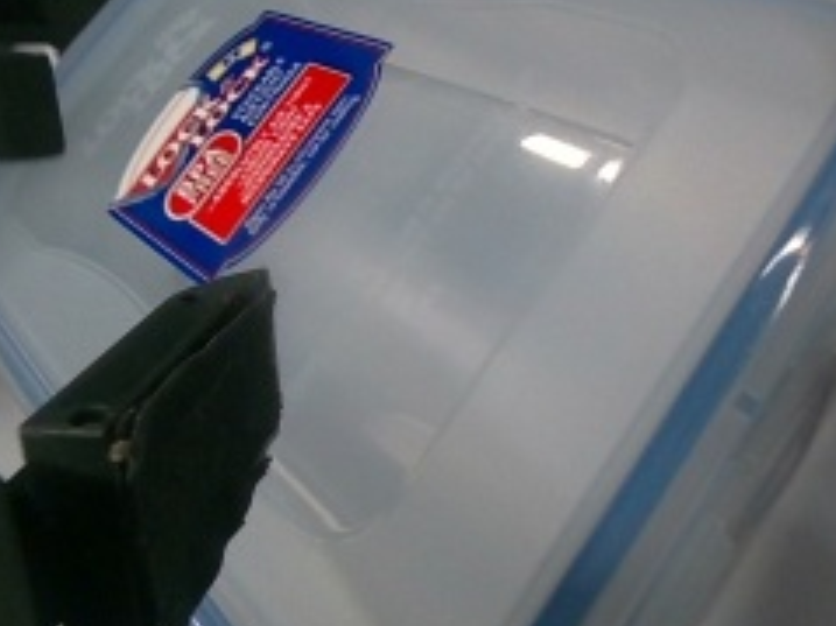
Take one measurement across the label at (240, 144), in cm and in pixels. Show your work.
Physical span ~ 5.1 cm
Edges: (155, 247), (336, 30)
Span in the image = sqrt((336 - 155)**2 + (247 - 30)**2) = 283 px
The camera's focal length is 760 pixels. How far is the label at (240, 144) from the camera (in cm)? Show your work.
Distance from the camera = focal length * physical span / span in the image = 760 * 5.1 / 283 = 13.7 cm
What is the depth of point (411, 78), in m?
0.124
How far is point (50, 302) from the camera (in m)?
0.144
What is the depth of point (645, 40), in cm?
10.7
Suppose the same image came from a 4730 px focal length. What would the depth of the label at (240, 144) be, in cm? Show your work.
Distance from the camera = focal length * physical span / span in the image = 4730 * 5.1 / 283 = 85.2 cm
